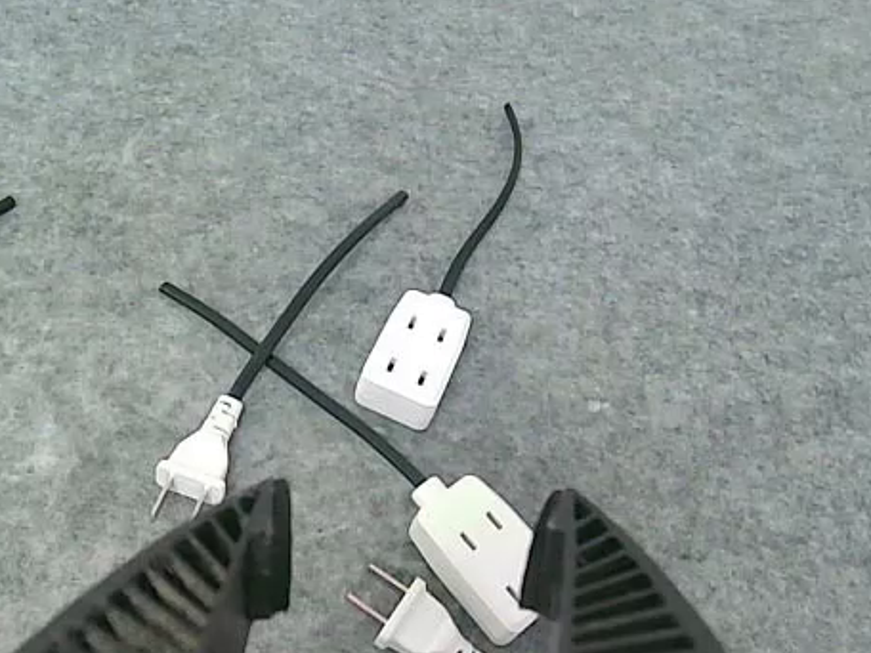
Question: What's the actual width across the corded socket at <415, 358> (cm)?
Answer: 3.0 centimetres wide.

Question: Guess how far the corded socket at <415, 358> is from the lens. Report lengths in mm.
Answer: About 309 millimetres from the camera.

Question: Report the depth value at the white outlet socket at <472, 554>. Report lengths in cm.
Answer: About 27.4 centimetres from the camera.

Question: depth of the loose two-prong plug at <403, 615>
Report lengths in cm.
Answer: It's 26.8 centimetres away.

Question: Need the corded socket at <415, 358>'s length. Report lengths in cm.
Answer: About 5.2 centimetres.

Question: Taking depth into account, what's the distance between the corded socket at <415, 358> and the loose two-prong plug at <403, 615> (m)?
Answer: I get 0.090 metres.

